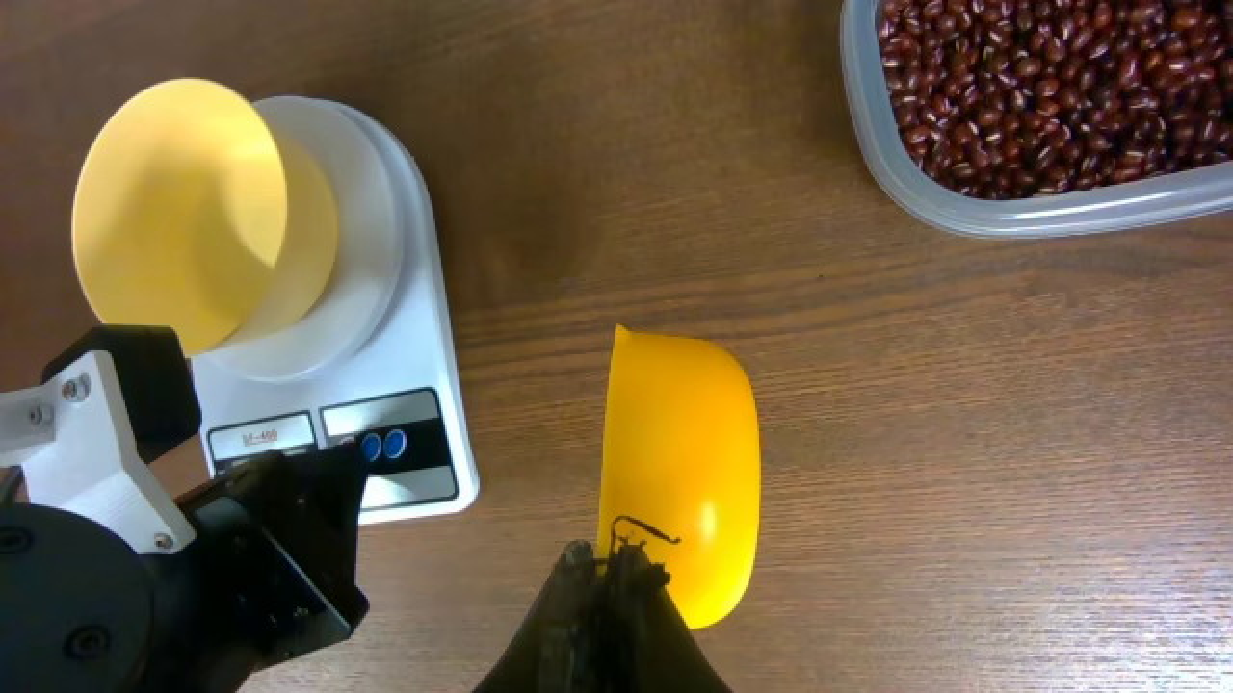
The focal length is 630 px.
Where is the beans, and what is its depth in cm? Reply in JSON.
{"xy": [1052, 87], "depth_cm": 21.5}
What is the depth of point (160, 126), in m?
0.28
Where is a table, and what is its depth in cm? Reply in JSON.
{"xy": [925, 424], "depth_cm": 26.1}
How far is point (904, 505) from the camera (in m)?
0.26
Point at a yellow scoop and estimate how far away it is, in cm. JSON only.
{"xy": [679, 472], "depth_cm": 10.9}
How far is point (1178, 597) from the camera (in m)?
0.23
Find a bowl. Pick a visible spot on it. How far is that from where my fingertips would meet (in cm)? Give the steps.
Where the fingertips would meet: pixel (610, 575), depth ≈ 9.5 cm
Bowl: pixel (183, 203), depth ≈ 31.1 cm
Forward = object depth − fingertip depth = 31.1 − 9.5 = 21.6 cm
Right of the fingertips ≈ -21.4 cm
Down from the fingertips ≈ -10.6 cm
Distance = √(forward² + right² + down²) = √(21.6² + (-21.4)² + (-10.6)²) = 32.2 cm
